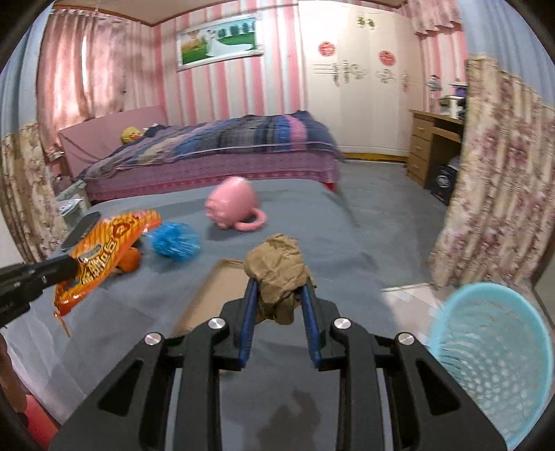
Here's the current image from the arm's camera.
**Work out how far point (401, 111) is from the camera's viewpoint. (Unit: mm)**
Approximately 2041 millimeters

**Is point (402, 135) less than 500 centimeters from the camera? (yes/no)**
Yes

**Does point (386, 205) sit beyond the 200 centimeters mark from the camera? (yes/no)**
No

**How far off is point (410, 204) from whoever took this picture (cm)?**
Approximately 143.3 centimeters

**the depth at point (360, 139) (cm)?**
Approximately 231.2 centimeters

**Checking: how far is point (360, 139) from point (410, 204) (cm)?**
Approximately 125.6 centimeters

